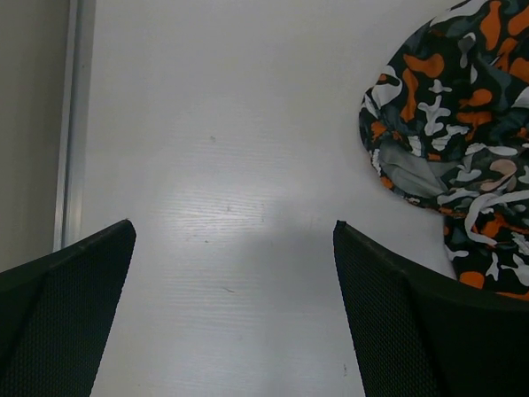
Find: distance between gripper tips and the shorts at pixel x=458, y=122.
About 12.3 inches.
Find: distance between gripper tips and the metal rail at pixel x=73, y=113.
About 14.4 inches.
